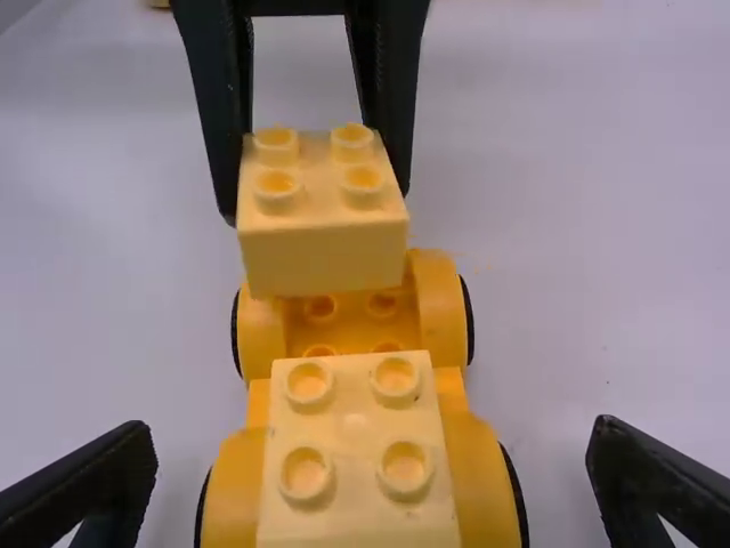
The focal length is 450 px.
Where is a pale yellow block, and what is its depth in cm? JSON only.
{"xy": [358, 478], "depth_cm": 7.3}
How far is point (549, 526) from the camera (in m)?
0.103
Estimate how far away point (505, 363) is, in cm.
13.2
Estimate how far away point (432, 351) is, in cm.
10.8
